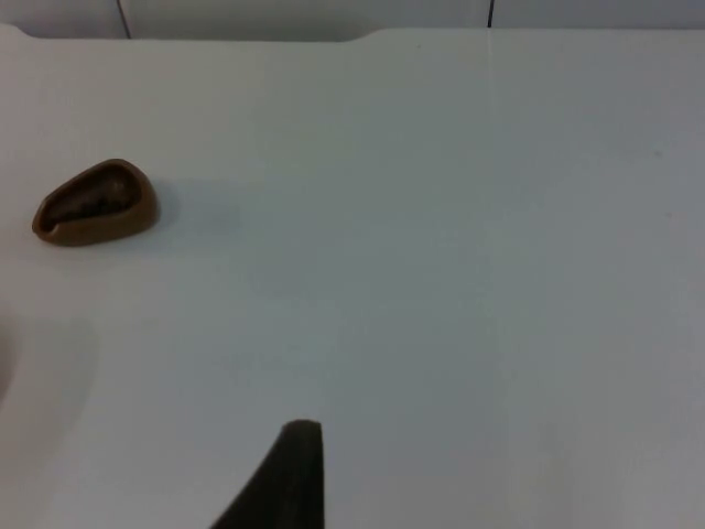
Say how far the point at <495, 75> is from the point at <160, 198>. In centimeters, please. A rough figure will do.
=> roughly 34 cm
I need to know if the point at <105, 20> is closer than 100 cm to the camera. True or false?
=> true
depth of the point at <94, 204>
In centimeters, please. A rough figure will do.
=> roughly 53 cm
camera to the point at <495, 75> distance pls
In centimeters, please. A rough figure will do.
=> roughly 66 cm
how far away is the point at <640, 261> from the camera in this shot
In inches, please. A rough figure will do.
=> roughly 20 in
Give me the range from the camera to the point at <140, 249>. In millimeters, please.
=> roughly 527 mm
